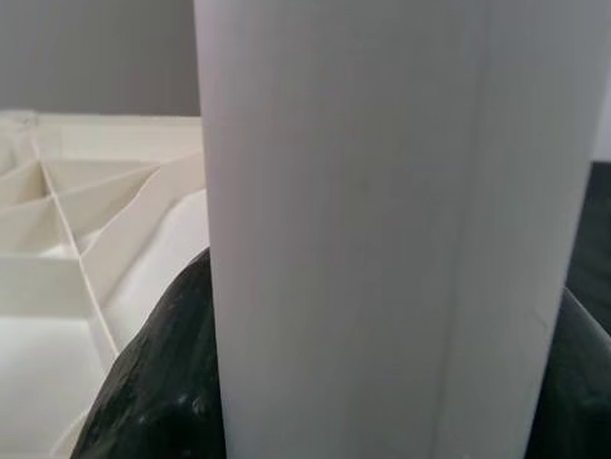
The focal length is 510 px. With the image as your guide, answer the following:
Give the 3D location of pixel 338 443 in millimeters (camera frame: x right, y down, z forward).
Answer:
(4, 23, 57)

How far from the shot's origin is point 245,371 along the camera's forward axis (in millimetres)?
57

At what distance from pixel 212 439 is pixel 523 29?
5.4 centimetres

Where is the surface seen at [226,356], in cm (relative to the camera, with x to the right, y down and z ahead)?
(-0.9, 1.4, 5.9)

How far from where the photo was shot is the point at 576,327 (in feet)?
0.21

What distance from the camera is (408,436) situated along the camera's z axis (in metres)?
0.06

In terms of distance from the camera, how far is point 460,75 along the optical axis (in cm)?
4.7

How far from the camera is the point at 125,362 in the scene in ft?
0.21

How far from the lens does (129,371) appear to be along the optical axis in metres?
0.06

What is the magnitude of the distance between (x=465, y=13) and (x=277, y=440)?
0.05m

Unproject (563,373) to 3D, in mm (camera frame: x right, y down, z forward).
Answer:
(29, 16, 59)

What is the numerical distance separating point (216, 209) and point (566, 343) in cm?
4.4

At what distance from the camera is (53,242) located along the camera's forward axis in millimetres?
337

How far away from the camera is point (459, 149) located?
50 mm

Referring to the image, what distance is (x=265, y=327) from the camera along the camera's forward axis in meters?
0.06

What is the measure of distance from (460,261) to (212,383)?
1.21 inches

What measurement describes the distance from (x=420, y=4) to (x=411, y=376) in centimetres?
3.7
